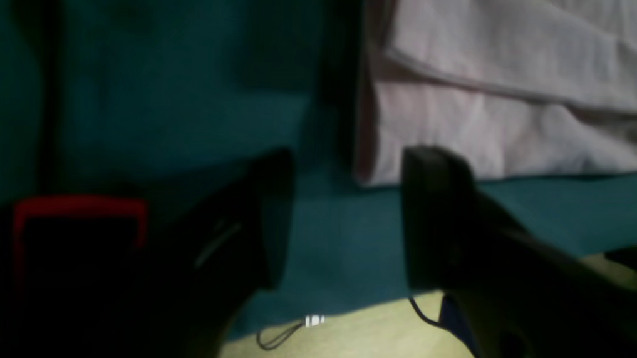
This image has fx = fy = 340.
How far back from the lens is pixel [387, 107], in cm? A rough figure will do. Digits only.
12
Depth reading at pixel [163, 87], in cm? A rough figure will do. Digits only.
11
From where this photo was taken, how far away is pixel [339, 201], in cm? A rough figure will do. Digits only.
14
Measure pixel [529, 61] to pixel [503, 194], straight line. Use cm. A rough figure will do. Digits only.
7
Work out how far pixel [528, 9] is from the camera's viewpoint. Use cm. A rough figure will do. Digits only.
15
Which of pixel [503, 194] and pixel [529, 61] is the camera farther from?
pixel [503, 194]
